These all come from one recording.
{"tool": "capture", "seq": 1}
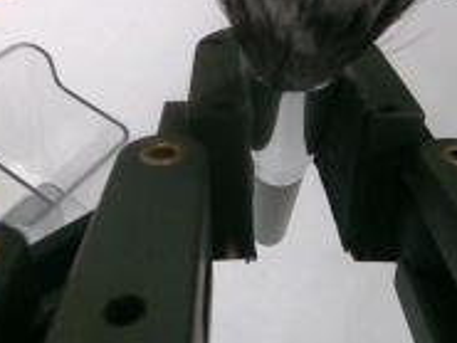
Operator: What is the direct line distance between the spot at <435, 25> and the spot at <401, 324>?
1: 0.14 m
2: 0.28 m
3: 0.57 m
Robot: 2
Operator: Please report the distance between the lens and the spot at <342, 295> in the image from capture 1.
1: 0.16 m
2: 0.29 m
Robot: 2
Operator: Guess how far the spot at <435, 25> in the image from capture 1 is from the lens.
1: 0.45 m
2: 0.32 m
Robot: 1
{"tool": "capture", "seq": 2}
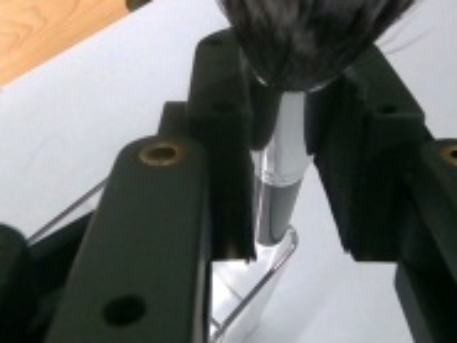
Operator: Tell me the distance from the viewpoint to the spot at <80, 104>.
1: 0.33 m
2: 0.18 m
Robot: 1
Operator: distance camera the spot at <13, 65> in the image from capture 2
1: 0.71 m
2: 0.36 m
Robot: 2
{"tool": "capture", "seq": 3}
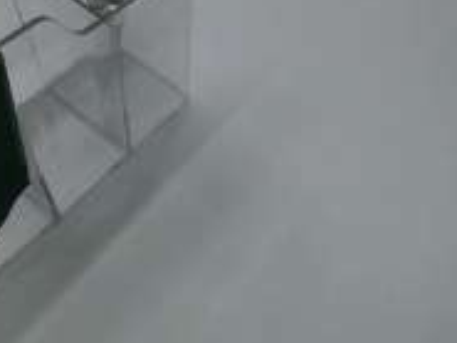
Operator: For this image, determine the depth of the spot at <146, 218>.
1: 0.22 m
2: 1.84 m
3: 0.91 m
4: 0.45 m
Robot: 1
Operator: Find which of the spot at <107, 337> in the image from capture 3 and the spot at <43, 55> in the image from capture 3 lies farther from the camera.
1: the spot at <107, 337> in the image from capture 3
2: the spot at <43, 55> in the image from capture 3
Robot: 1
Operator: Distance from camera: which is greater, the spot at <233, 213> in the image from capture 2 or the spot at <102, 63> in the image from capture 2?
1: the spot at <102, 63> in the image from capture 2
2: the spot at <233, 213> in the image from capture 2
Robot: 1
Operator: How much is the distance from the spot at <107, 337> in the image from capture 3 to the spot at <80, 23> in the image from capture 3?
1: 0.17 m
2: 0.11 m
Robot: 2
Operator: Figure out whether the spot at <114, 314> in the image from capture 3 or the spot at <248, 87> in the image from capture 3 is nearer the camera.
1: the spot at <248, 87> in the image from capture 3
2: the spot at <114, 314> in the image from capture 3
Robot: 2
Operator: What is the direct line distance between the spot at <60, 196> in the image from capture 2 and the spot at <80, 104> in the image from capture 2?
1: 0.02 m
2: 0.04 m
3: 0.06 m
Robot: 3
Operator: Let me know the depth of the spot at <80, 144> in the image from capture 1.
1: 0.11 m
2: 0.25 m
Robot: 2
